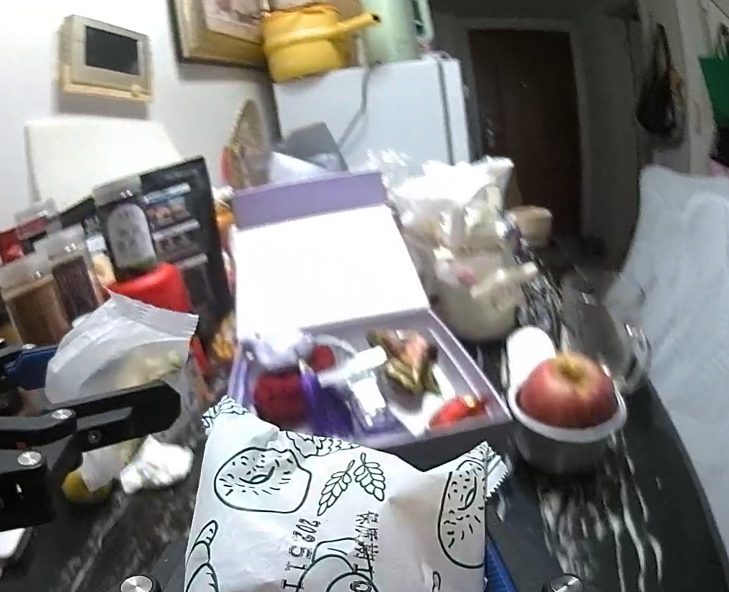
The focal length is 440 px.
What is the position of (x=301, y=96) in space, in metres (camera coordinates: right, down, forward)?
(-0.167, -0.569, 1.140)

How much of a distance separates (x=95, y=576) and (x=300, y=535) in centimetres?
31.3

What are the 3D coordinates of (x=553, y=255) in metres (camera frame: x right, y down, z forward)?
(0.387, -0.096, 0.851)

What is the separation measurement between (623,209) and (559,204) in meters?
0.803

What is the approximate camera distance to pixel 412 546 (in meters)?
0.076

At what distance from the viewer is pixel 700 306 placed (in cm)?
45.5

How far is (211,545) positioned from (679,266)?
0.650 metres

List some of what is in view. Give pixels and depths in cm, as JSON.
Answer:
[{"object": "white printed bun packet", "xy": [336, 565], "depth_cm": 7.0}, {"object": "purple box", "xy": [361, 387], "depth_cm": 37.1}, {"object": "apple", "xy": [569, 387], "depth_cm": 29.0}, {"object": "white fridge", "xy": [397, 108], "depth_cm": 111.2}, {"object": "metal bowl", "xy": [565, 448], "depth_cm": 28.5}]

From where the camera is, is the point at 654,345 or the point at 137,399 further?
the point at 654,345

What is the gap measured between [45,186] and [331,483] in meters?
0.652

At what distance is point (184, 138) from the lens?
87.9 cm

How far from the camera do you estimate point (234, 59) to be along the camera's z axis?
101.1cm

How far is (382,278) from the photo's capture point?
1.772ft

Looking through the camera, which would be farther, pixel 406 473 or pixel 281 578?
pixel 406 473

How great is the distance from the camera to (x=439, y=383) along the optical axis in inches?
17.64

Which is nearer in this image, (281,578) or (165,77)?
(281,578)

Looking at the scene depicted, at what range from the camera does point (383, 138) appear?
45.22 inches

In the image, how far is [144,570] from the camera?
0.835 feet
